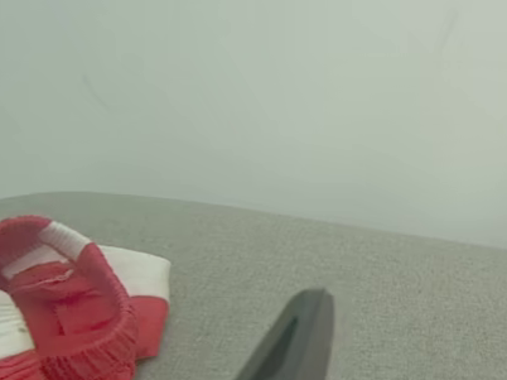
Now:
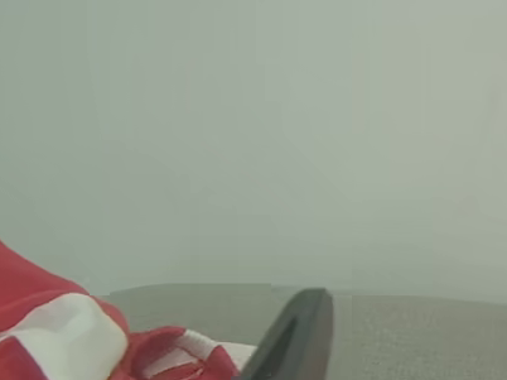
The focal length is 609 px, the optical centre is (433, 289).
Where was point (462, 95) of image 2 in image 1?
[414, 9]
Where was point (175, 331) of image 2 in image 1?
[38, 222]
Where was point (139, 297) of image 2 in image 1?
[33, 202]
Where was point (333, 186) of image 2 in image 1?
[269, 101]
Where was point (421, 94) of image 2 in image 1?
[370, 4]
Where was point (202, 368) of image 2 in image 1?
[72, 269]
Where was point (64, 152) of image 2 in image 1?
out of view
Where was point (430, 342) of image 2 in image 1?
[356, 268]
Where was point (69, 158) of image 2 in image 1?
out of view
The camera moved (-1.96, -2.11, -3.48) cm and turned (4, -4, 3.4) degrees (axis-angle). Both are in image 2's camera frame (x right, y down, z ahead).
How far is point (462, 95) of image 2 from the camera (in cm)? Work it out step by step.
Same point in image 1: (414, 9)
Lens distortion: small
Without the rotation = (414, 9) rotated by (-4, 4, -3.4) degrees = (442, 59)
Disparity in y = 59 - 95 = -36 px
Pixels from centre = 59 - 289 = -230 px
Depth = (focal length · move down - pixels from centre · move ahead) / disparity = (609 · (-2.11) - (-230) · (-3.48)) / (-36) = (-1284.99 - 800.4) / (-36) = -2085.39 / (-36) = 57.9 cm
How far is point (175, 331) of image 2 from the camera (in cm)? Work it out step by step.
Same point in image 1: (38, 222)
Lens distortion: too large to triangulate
Depth ≈ 29.5 cm
